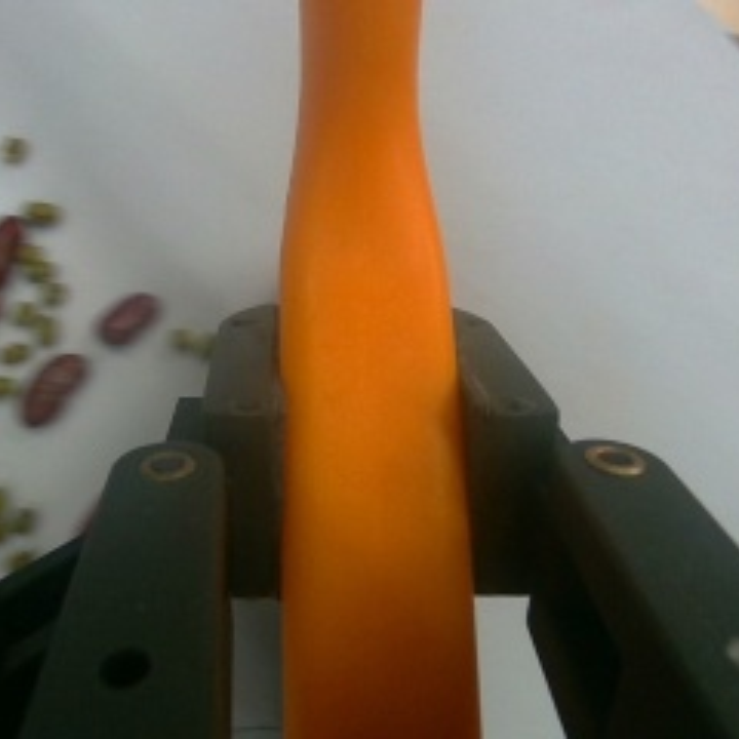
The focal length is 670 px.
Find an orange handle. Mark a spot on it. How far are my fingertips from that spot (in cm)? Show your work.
Where the fingertips would meet: at (353, 408), depth ≈ 11.2 cm
Orange handle: at (380, 675), depth ≈ 6.9 cm
Forward = object depth - fingertip depth = 6.9 - 11.2 = -4.3 cm
Right of the fingertips ≈ -0.1 cm
Down from the fingertips ≈ 2.5 cm
Distance = √(forward² + right² + down²) = √((-4.3)² + (-0.1)² + 2.5²) = 5.0 cm
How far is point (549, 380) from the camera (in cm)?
16.7
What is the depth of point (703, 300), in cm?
18.9
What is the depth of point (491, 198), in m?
0.172
